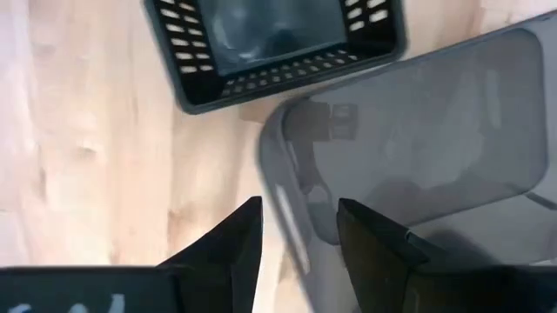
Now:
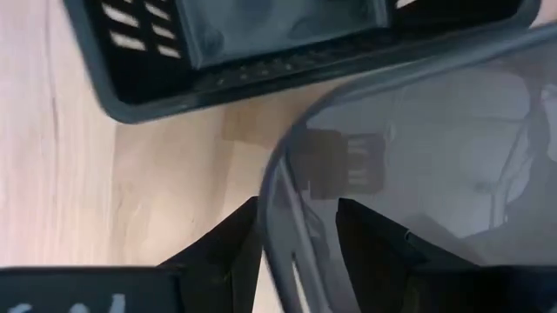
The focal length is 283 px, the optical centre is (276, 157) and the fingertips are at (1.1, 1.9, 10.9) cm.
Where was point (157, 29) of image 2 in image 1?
[199, 56]
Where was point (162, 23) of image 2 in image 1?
[201, 51]
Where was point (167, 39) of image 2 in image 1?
[205, 59]
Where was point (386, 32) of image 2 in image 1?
[348, 48]
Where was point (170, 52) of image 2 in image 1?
[207, 68]
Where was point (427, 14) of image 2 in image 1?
[364, 38]
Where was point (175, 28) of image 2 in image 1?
[208, 50]
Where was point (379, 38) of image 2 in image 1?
[341, 53]
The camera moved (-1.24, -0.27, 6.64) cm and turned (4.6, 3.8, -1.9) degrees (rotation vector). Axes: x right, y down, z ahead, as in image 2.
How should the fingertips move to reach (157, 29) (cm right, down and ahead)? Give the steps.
In image 1: (199, 56)
Lens distortion: small
With the camera's turn undone = (199, 56) rotated by (-4.6, -3.8, 1.9) degrees = (184, 76)
Disparity in y = 76 - 29 = 47 px
Pixels from centre = 76 - 157 = -81 px
Depth = (focal length × move down - pixels from centre × move ahead) / disparity = (283 × (-0.27) - (-81) × 6.64) / 47 = (-76.41 - (-537.84)) / 47 = 461.43 / 47 = 9.8 cm
Right of the camera = (x - centre x) × depth / focal length = (157 - 276) × 9.8 / 283 = -4.1 cm
Down from the camera = (y - centre y) × depth / focal length = (29 - 157) × 9.8 / 283 = -4.4 cm
From the fingertips = (right, down, depth) - fingertips = (-4.1, -4.4, 9.8) - (1.1, 1.9, 10.9) = (-5.2, -6.3, -1.1) cm
If I closed now, would that point be between the fingertips? no
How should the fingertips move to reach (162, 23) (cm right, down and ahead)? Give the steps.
In image 1: (201, 51)
Lens distortion: small
With the camera's turn undone = (201, 51) rotated by (-4.6, -3.8, 1.9) degrees = (186, 72)
Disparity in y = 72 - 23 = 49 px
Pixels from centre = 72 - 157 = -85 px
Depth = (focal length × move down - pixels from centre × move ahead) / disparity = (283 × (-0.27) - (-85) × 6.64) / 49 = (-76.41 - (-564.4)) / 49 = 487.99 / 49 = 10.0 cm
Right of the camera = (x - centre x) × depth / focal length = (162 - 276) × 10.0 / 283 = -4.0 cm
Down from the camera = (y - centre y) × depth / focal length = (23 - 157) × 10.0 / 283 = -4.7 cm
From the fingertips = (right, down, depth) - fingertips = (-4.0, -4.7, 10.0) - (1.1, 1.9, 10.9) = (-5.1, -6.6, -0.9) cm
If I closed now, would that point be between the fingertips? no
